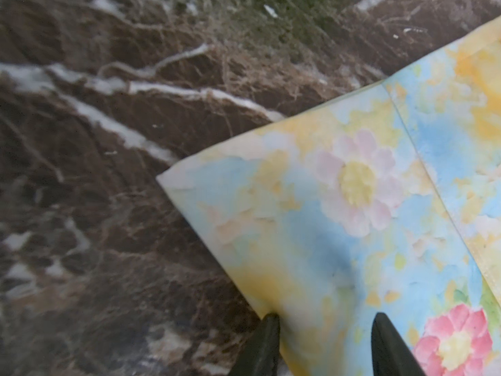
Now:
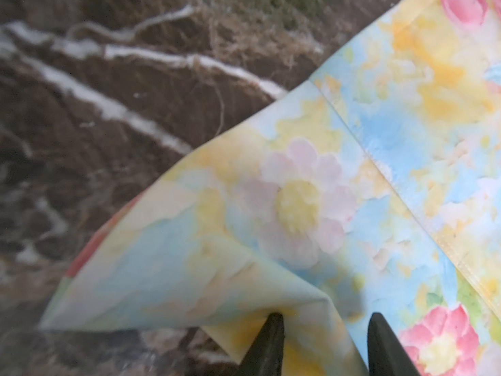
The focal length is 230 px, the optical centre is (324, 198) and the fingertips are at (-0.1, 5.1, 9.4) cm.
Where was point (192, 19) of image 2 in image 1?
[207, 56]
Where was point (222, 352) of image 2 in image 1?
[223, 364]
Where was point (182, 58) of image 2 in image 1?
[196, 92]
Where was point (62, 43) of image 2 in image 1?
[93, 81]
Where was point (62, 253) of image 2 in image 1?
[85, 267]
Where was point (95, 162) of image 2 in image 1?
[117, 187]
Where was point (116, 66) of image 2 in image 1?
[138, 100]
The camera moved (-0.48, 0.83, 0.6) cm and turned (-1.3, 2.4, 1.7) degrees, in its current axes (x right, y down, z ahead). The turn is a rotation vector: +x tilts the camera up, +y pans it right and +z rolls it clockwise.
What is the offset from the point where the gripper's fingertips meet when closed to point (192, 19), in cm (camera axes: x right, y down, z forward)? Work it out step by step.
Match in image 1: (207, 56)
Lens distortion: small
Without the rotation = (207, 56) rotated by (1.3, -2.4, -1.7) degrees = (188, 49)
Shift in y = 49 - 19 = 30 px
Pixels from centre = 49 - 198 = -149 px
Depth = (focal length * move down - pixels from centre * move ahead) / shift = (230 * 0.83 - (-149) * 0.6) / 30 = (190.9 - (-89.4)) / 30 = 280.3 / 30 = 9.3 cm
Right of the camera: about -5.4 cm
Down from the camera: about -6.8 cm
From the fingertips = (right, down, depth) - fingertips = (-5.4, -6.8, 9.3) - (-0.1, 5.1, 9.4) = (-5.3, -11.9, -0.1) cm
Would the fingertips close on that exact spot? no
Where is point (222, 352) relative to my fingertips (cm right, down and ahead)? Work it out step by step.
Match in image 1: (223, 364)
Lens distortion: small, but non-square pixels can throw off triangulation
Depth: about 9.3 cm
Right of the camera: about -4.1 cm
Down from the camera: about 5.8 cm
From the fingertips = (right, down, depth) - fingertips = (-4.1, 5.8, 9.3) - (-0.1, 5.1, 9.4) = (-4.0, 0.7, -0.1) cm
Would the fingertips close on that exact spot? maybe
